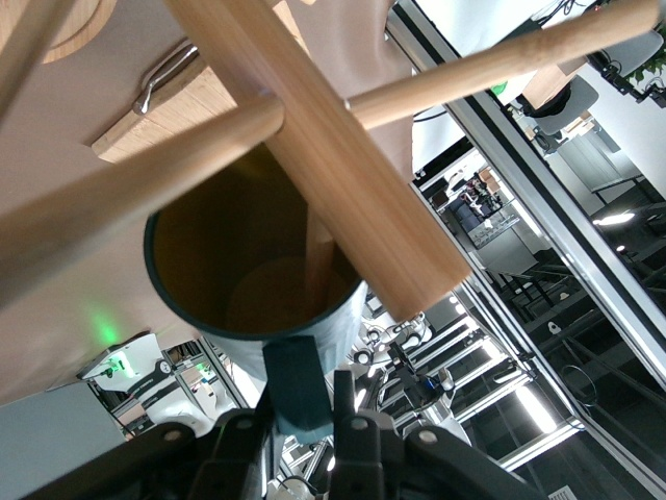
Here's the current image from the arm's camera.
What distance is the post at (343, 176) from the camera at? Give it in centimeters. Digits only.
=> 10.0
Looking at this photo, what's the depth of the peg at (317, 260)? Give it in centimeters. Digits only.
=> 14.1
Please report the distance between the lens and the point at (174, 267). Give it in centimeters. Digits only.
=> 14.9
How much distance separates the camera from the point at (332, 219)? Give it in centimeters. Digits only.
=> 10.4
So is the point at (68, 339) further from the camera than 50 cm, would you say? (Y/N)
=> Y
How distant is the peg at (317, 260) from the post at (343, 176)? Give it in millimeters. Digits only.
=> 48
